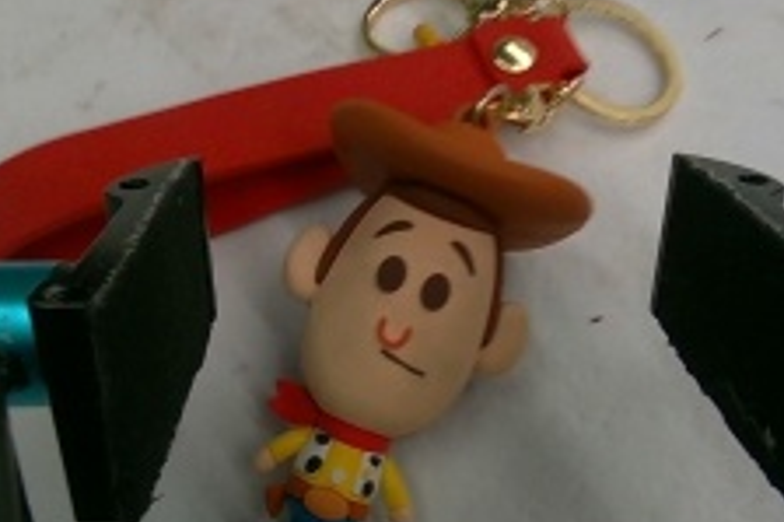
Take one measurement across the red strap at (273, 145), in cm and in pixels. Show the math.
True span ≈ 2.1 cm
Edges: (256, 84), (290, 205)
Span in the image = √((290 - 256)² + (205 - 84)²) = 126 px
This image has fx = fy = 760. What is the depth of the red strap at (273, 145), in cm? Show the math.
Distance = focal length · true span / span in the image = 760 · 2.1 / 126 = 12.7 cm
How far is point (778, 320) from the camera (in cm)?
7.9
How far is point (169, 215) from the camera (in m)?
0.086
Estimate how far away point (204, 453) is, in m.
0.114
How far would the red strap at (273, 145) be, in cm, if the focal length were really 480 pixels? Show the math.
Distance = focal length · true span / span in the image = 480 · 2.1 / 126 = 8.0 cm
